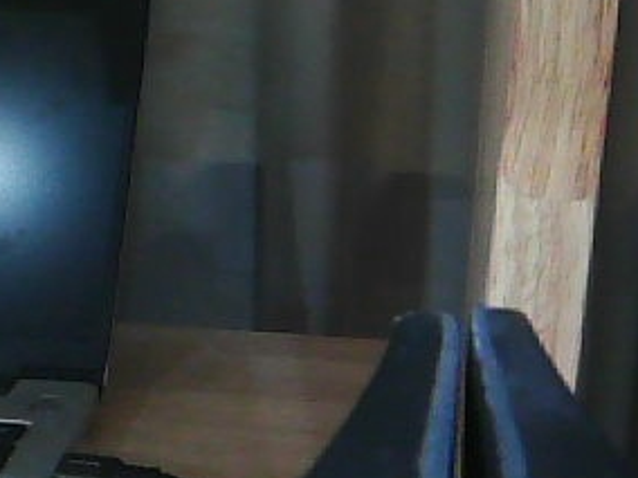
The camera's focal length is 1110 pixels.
Query: How far is pixel (479, 396) from me, looking through this camera? Tell me briefly.
Result: The range from the camera to pixel (479, 396) is 100 millimeters.
Query: What's the z-distance of pixel (636, 339) from the camera? Tell me briefly.
Result: The z-distance from the camera to pixel (636, 339) is 650 millimeters.
Query: please estimate depth for pixel (88, 440)
Tell me briefly.
Result: From the lens, pixel (88, 440) is about 450 millimeters away.
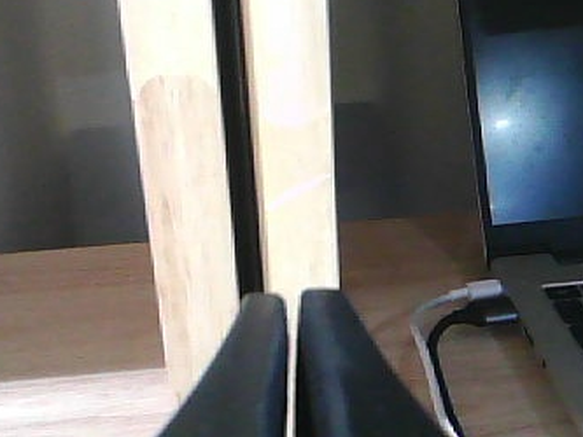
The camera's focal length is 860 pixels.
Query: How far is pixel (252, 200) from me, looking through this camera? Tell me briefly.
Result: The range from the camera to pixel (252, 200) is 193 millimeters.
Query: What's the z-distance of pixel (485, 212) from the camera? Tell me briefly.
Result: The z-distance from the camera to pixel (485, 212) is 451 millimeters.
Query: please estimate depth for pixel (412, 110)
Tell me briefly.
Result: From the lens, pixel (412, 110) is about 560 millimeters away.
